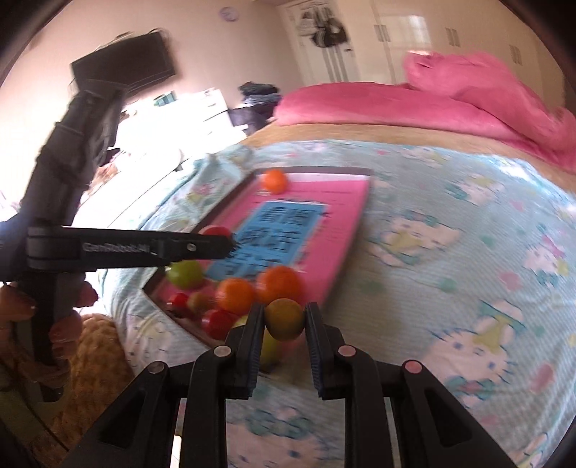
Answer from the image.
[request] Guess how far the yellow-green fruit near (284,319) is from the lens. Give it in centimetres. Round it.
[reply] 11 centimetres.
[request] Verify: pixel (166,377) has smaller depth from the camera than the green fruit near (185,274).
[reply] Yes.
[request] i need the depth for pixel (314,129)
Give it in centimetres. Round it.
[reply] 64 centimetres.
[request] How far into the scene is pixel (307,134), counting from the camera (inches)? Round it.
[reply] 24 inches.
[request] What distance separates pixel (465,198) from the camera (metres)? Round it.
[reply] 0.25 metres.
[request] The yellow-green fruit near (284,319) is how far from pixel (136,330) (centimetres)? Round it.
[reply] 26 centimetres.
